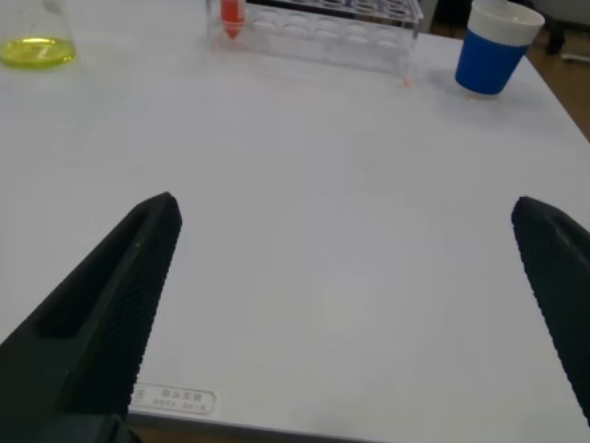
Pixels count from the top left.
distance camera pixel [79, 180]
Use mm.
328 mm
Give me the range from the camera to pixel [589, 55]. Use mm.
2828 mm
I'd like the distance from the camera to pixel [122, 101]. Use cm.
41.5 cm
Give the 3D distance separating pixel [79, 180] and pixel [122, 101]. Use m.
0.119 m
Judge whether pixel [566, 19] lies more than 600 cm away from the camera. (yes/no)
no
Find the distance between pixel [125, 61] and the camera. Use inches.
18.6 in
